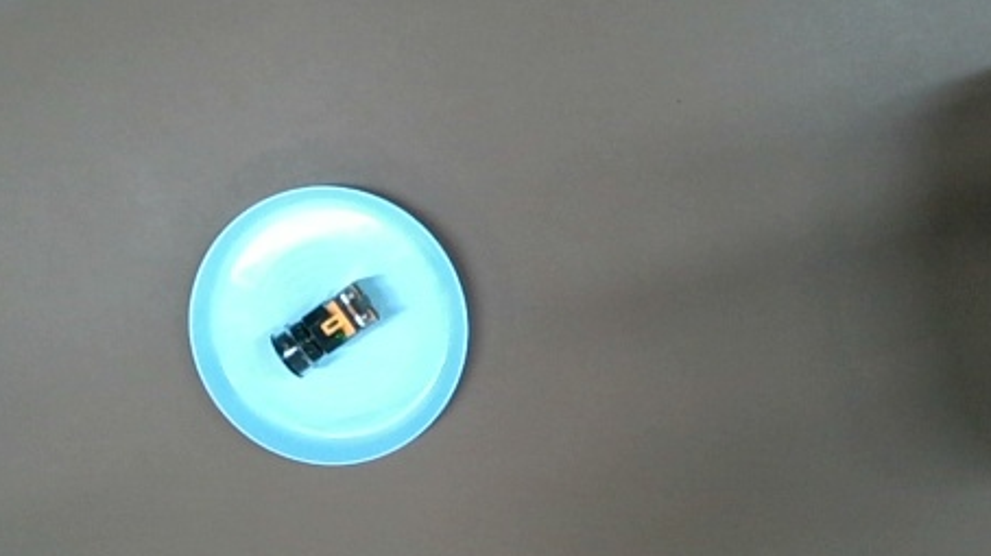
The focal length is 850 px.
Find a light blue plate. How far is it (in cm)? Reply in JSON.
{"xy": [302, 245], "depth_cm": 55.8}
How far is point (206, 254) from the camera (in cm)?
57.4
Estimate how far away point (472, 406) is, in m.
0.570
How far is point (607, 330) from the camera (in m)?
0.553
